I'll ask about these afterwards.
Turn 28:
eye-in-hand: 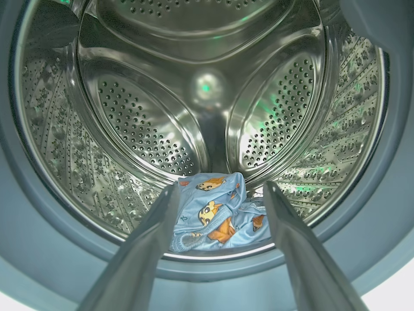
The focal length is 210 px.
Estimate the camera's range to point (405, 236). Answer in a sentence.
Looking through the camera, point (405, 236) is about 0.130 m away.
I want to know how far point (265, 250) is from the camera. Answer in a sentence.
The estimated depth of point (265, 250) from the camera is 0.237 m.
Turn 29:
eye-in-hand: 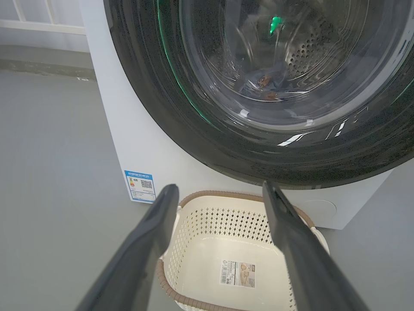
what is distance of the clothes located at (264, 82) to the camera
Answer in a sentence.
The estimated depth of the clothes located at (264, 82) from the camera is 0.359 m.
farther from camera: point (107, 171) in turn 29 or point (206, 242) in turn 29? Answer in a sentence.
As for point (107, 171) in turn 29 and point (206, 242) in turn 29, the farther away is point (107, 171) in turn 29.
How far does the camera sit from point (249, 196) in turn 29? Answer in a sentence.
Point (249, 196) in turn 29 appears at a camera distance of 0.463 m.
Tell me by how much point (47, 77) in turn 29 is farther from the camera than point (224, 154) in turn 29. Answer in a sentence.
How much farther point (47, 77) in turn 29 is than point (224, 154) in turn 29 from the camera: 0.684 m.
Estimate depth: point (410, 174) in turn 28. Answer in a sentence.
Point (410, 174) in turn 28 has a depth from the camera of 0.132 m.
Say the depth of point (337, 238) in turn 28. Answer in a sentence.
Point (337, 238) in turn 28 is at a depth of 0.182 m.
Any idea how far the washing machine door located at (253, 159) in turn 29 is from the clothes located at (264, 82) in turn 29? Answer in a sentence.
The distance separating the washing machine door located at (253, 159) in turn 29 and the clothes located at (264, 82) in turn 29 is roughly 0.137 m.
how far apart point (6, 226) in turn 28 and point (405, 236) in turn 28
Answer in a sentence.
The distance of point (6, 226) in turn 28 from point (405, 236) in turn 28 is about 0.259 m.
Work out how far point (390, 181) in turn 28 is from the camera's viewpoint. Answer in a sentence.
From where the picture was taken, point (390, 181) in turn 28 is about 0.146 m away.
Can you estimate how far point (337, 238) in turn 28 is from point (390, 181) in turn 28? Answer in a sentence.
Measured in 3D, the distance from point (390, 181) in turn 28 to point (337, 238) in turn 28 is 0.070 m.
